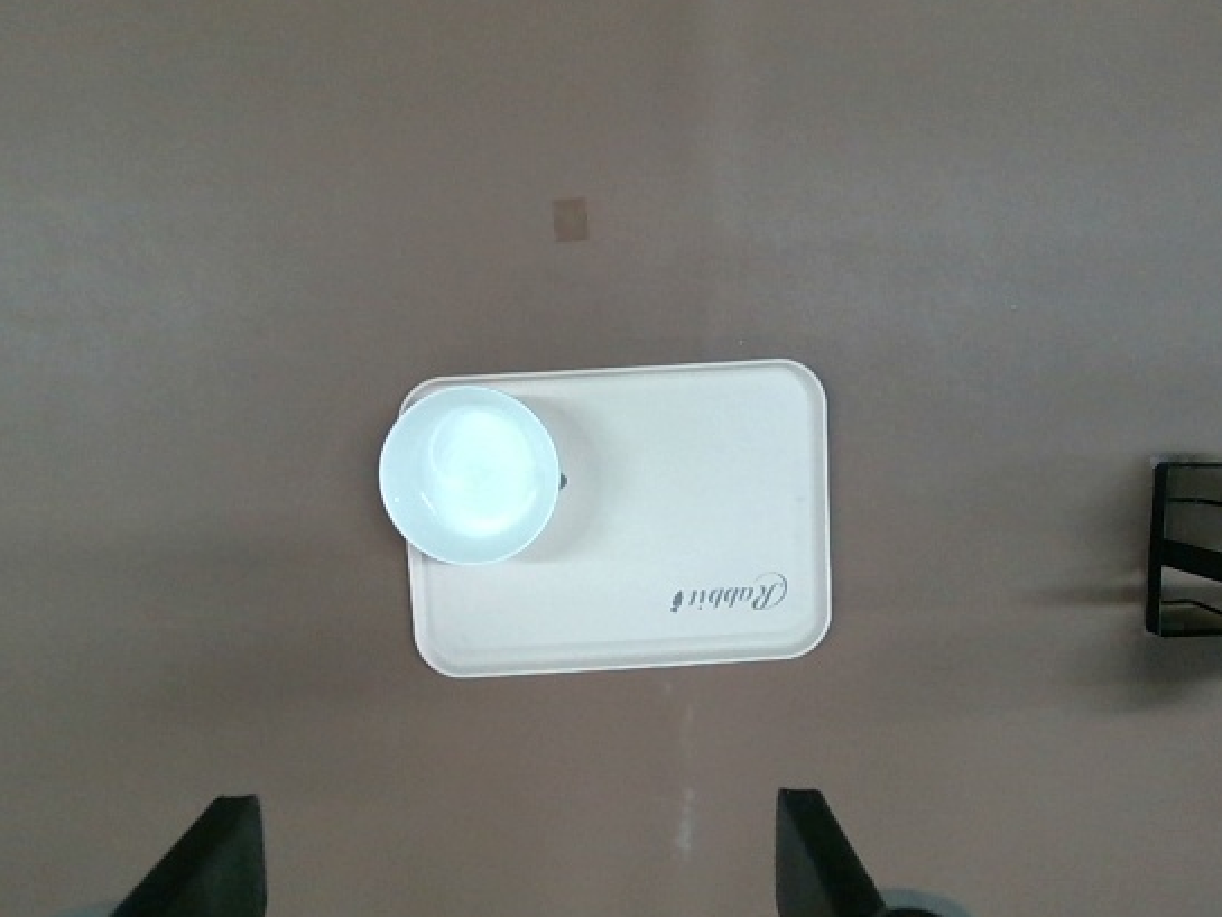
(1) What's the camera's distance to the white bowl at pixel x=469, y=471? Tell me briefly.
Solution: Its depth is about 24.1 inches.
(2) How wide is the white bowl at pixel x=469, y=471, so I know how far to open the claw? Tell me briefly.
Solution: That'd be about 4.7 inches.
